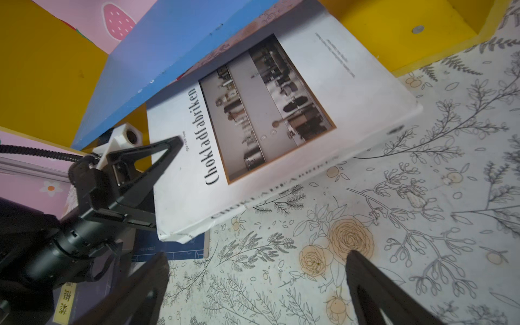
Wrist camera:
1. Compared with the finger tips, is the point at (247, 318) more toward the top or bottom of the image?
bottom
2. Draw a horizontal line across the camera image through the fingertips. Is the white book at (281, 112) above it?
yes
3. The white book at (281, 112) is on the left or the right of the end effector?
right
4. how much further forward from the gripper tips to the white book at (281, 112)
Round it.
10 centimeters
